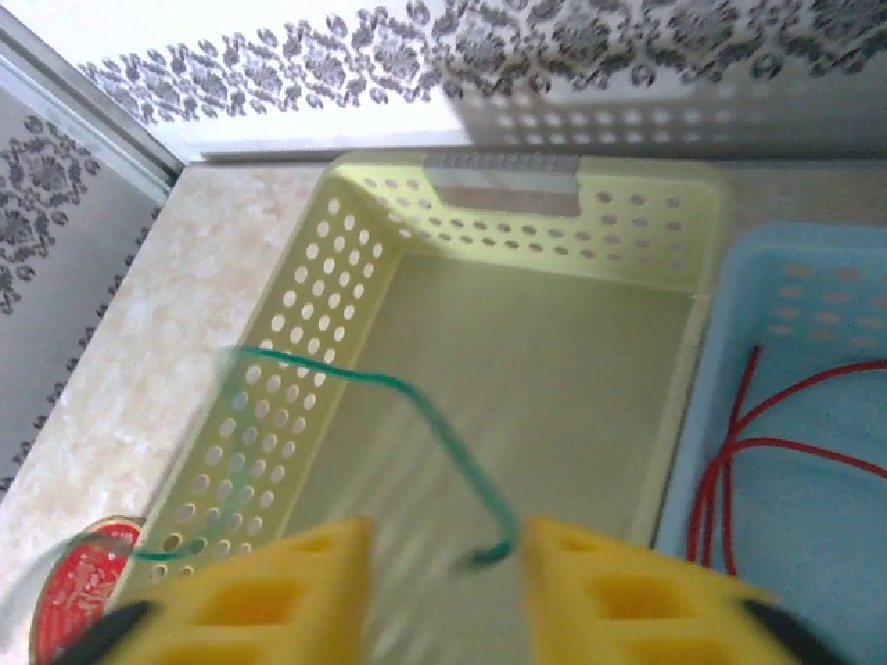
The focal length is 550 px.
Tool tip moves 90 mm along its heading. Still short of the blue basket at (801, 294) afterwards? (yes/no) Yes.
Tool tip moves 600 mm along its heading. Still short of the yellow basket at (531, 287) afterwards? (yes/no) No.
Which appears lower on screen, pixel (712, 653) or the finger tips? Pixel (712, 653) is lower in the picture.
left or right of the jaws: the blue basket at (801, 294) Right, as far as I can tell.
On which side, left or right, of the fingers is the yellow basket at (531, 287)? Easy: right.
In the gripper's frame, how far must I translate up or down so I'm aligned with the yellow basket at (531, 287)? It's 39 mm down.
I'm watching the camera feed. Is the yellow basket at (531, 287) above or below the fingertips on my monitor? In the photo, the yellow basket at (531, 287) is above the fingertips.
